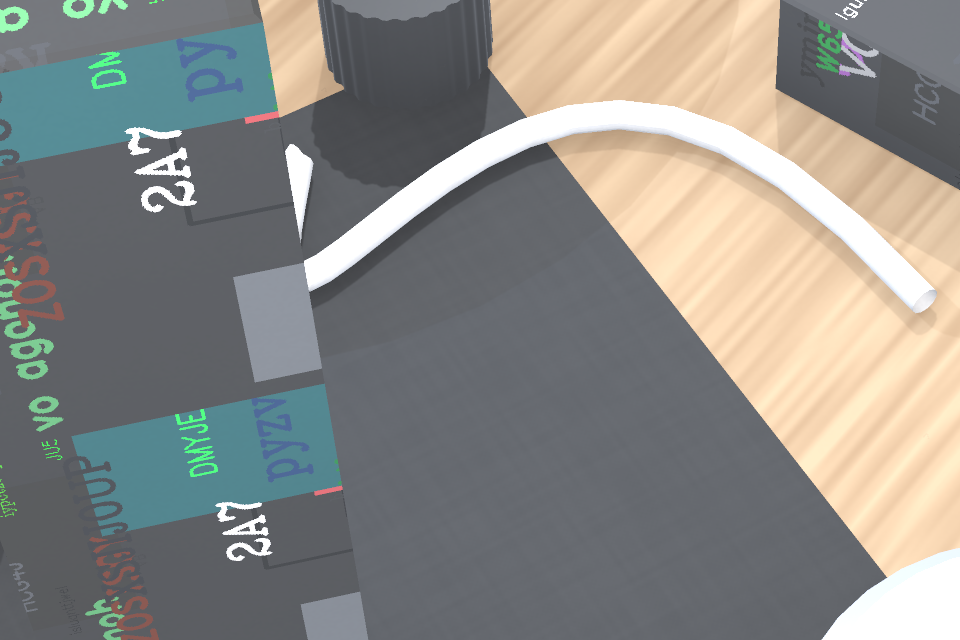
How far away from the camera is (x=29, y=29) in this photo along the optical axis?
28.5 centimetres

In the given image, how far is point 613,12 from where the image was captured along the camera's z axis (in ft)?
1.87

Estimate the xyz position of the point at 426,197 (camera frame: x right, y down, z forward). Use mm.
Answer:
(-11, -25, 534)

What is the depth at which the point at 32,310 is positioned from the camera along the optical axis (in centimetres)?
31.4

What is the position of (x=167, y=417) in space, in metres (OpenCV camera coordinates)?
(-0.040, 0.013, 0.336)

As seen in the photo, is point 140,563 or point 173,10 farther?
point 140,563

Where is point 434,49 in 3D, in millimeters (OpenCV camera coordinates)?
(-9, -56, 544)

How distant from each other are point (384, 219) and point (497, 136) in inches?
1.23

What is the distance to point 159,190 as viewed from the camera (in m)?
0.30

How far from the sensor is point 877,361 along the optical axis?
50.9cm

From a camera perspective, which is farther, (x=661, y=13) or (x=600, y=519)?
(x=661, y=13)

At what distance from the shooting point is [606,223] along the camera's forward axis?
534 mm

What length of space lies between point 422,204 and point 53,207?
237mm

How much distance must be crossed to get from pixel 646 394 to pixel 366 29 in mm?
98

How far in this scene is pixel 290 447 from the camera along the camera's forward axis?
347 millimetres

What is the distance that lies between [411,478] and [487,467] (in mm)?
15

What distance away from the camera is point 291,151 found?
1.779ft

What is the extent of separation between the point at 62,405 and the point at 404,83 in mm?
232

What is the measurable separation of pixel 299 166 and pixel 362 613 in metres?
0.17

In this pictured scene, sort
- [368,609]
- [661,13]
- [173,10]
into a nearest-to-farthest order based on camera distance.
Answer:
[173,10], [368,609], [661,13]

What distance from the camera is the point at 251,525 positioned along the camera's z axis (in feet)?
1.18

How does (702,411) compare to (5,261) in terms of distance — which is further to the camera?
(702,411)

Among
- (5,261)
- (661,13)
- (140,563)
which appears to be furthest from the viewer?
(661,13)
